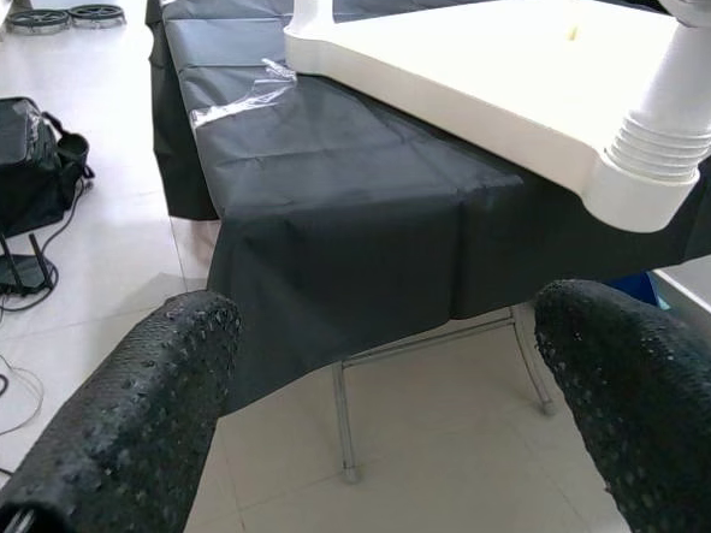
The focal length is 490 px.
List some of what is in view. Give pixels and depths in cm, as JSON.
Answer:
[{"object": "black cloth", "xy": [329, 191], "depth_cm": 30.5}]

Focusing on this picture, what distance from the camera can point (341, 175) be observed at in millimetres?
322

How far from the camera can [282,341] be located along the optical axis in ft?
1.022

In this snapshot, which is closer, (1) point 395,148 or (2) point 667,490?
(2) point 667,490

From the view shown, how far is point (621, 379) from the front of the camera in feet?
0.248

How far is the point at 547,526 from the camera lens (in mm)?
856

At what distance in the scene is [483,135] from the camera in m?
0.365

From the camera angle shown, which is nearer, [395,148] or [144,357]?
[144,357]

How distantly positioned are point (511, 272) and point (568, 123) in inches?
4.38

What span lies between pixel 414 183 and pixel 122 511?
284 mm

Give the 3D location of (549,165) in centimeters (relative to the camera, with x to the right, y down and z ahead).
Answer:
(13.3, -6.9, 33.3)

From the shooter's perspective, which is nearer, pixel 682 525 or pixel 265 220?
pixel 682 525

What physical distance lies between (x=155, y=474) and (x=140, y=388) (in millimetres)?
11

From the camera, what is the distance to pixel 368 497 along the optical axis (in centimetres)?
87.6

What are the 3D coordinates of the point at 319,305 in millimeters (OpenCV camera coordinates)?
(-23, 24, 310)

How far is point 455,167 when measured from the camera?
0.341 metres

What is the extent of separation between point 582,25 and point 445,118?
405 millimetres

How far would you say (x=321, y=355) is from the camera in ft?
1.071
